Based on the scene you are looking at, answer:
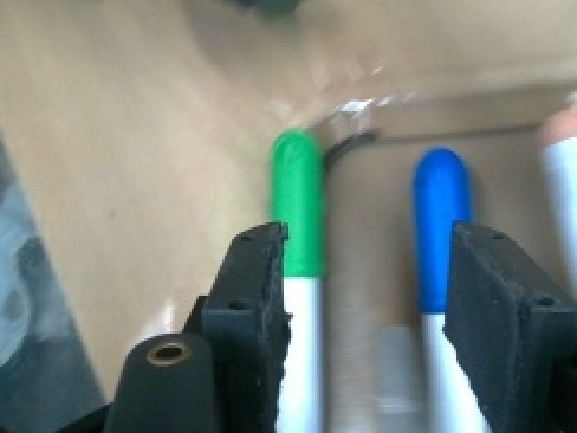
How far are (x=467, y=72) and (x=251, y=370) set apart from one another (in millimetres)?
134

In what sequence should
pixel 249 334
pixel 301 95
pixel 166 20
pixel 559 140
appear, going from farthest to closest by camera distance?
1. pixel 166 20
2. pixel 301 95
3. pixel 559 140
4. pixel 249 334

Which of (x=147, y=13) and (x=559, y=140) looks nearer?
(x=559, y=140)

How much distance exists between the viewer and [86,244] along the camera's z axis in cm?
19.9

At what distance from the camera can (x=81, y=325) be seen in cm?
19.3

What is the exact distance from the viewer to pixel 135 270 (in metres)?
0.191

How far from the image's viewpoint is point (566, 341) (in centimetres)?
6.8

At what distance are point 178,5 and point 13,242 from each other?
117 mm

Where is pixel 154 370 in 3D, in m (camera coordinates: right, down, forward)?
(-0.017, 0.020, 0.067)

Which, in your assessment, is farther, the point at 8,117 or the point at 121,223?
the point at 8,117

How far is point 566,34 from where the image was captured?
0.525 feet

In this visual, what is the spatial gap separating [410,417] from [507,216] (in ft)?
0.226

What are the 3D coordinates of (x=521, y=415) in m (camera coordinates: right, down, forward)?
(0.034, 0.029, 0.072)

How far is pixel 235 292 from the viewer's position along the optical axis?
77mm

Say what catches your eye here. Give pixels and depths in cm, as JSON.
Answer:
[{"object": "green-capped marker", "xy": [296, 202], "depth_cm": 15.9}, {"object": "blue-capped marker", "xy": [438, 216], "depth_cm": 14.7}]

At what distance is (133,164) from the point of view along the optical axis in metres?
0.198

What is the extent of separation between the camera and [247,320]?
7.2 cm

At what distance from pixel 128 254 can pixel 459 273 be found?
0.135 m
